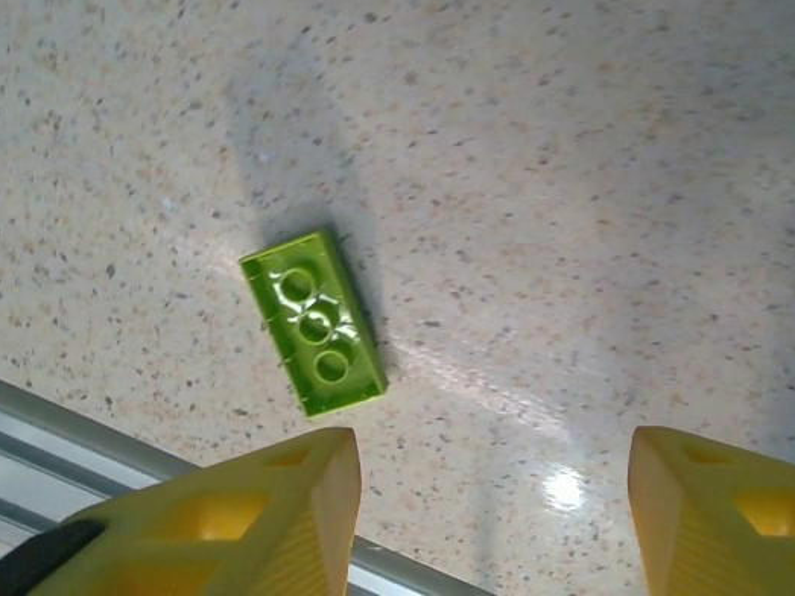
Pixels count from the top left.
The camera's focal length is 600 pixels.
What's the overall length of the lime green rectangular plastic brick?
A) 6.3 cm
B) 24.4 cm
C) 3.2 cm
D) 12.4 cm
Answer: A)
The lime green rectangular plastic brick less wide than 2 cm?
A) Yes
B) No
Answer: B)
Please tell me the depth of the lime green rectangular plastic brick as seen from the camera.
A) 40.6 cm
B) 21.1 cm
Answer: B)
